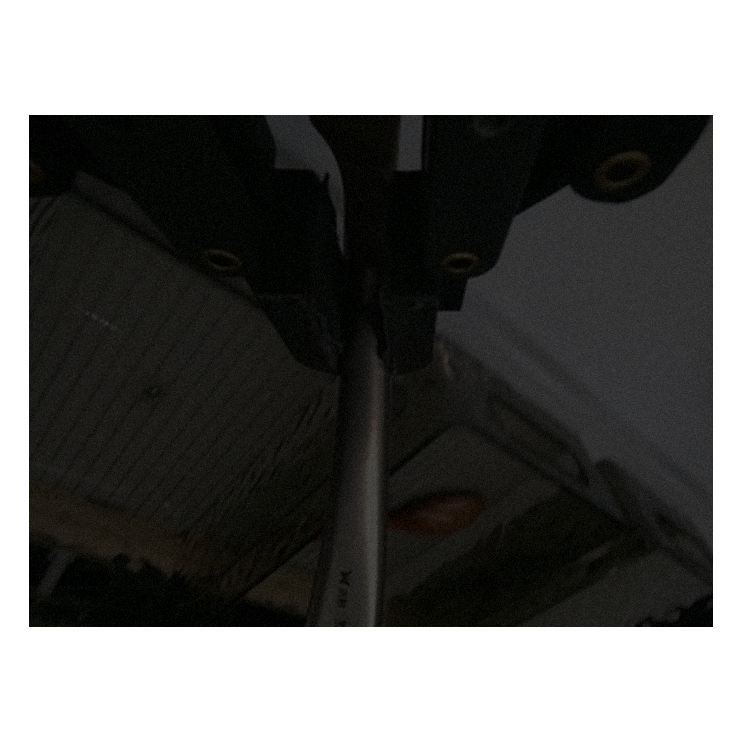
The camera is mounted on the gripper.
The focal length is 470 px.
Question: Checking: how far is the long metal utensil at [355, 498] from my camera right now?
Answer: The depth of the long metal utensil at [355, 498] is 86 mm.

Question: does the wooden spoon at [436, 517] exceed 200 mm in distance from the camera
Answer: yes

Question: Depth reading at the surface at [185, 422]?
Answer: Measured from the camera, the surface at [185, 422] is 292 mm away.

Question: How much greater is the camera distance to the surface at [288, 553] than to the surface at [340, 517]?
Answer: Along the optical axis, the surface at [288, 553] is offset behind the surface at [340, 517] by 160 mm.

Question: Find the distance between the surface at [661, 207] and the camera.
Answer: The camera sees the surface at [661, 207] at a depth of 220 mm.

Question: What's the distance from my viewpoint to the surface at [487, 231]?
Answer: From the lens, the surface at [487, 231] is about 60 mm away.

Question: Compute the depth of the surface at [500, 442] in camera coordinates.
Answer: Relative to the camera, the surface at [500, 442] sits at a depth of 203 mm.

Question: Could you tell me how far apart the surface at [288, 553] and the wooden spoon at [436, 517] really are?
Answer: The straight-line distance between the surface at [288, 553] and the wooden spoon at [436, 517] is 130 mm.

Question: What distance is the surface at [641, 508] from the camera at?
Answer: The surface at [641, 508] lies at roughly 295 mm from the camera.

